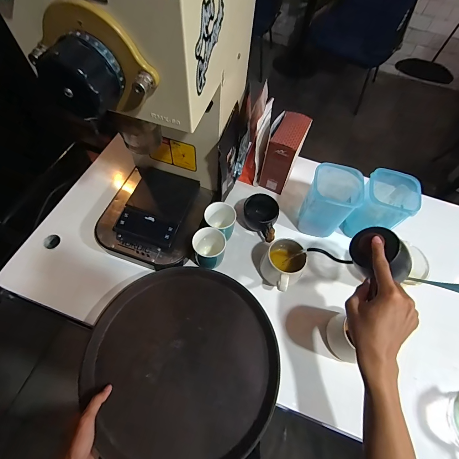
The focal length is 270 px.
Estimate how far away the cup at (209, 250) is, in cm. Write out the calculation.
Endpoints: (209, 227), (209, 269)
True span ≈ 9.0 cm
Apparent span = 269 - 227 = 42 px
Distance = focal length × true span / apparent span = 270 × 9.0 / 42 = 57.9 cm
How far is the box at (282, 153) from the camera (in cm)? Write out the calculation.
Endpoints: (299, 113), (266, 189)
True span ≈ 20.3 cm
Apparent span = √((299 - 266)² + (189 - 113)²) = 83 px
Distance = focal length × true span / apparent span = 270 × 20.3 / 83 = 66.0 cm
